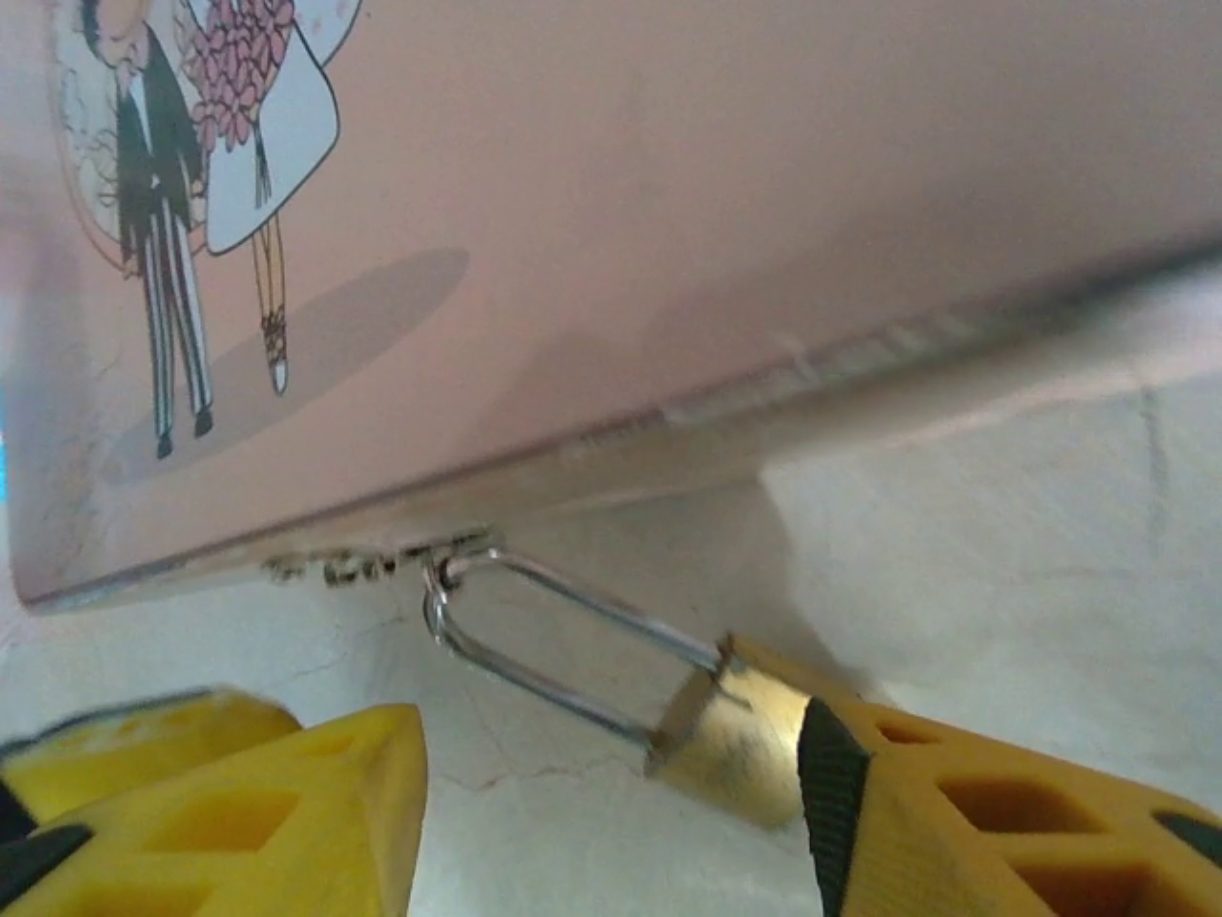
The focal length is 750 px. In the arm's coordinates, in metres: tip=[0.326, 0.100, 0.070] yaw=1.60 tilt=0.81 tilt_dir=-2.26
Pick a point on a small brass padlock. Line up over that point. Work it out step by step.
Small brass padlock: pixel (722, 744)
Going straight down, the gripper lands at: (747, 685)
Offset right in the picture: about -0.004 m
Offset up in the picture: about -0.010 m
Picture right, in the arm's axes = (cos(yaw), sin(yaw)) = (cos(1.60), sin(1.60)) = (-0.029, 1.000)
Picture up, in the arm's axes = (-sin(yaw), cos(yaw)) = (-1.000, -0.029)
Move = offset right * picture right + offset up * picture up = -0.004 * (-0.029, 1.000) + (-0.010) * (-1.000, -0.029) = (0.010, -0.004) m
Target = tip + move = (0.326, 0.100) + (0.010, -0.004) = (0.336, 0.096) m
Length of the move = sqrt(0.010^2 + (-0.004)^2) = 0.011 m
Lined up before the move (within 0.02 m)? 0.011 < 0.02, so yes
